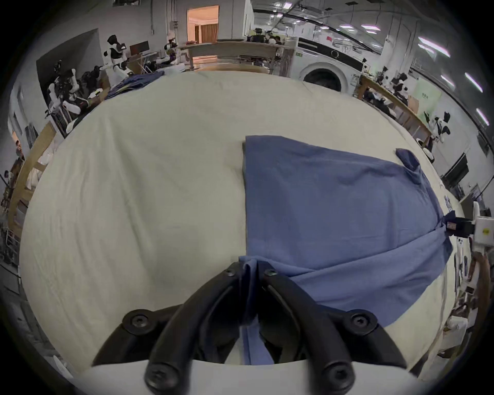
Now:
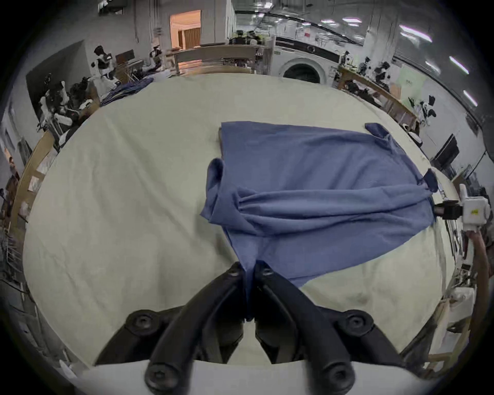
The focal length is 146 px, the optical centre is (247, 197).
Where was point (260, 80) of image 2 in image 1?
[282, 84]
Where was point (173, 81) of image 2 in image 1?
[186, 77]
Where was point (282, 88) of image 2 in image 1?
[308, 96]
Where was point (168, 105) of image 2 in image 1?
[176, 107]
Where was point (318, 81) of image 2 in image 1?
[339, 88]
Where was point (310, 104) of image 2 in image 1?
[340, 120]
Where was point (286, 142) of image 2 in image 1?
[324, 178]
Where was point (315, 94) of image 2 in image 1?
[342, 107]
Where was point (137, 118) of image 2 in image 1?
[139, 121]
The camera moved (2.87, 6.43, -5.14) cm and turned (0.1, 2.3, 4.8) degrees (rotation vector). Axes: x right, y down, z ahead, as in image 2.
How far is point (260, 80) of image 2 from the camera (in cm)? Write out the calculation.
In image 1: (282, 84)
Lens distortion: too large to triangulate
Estimated depth ≈ 52.0 cm
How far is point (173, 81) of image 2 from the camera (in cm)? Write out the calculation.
In image 1: (186, 77)
Lens distortion: too large to triangulate
Estimated depth ≈ 51.4 cm
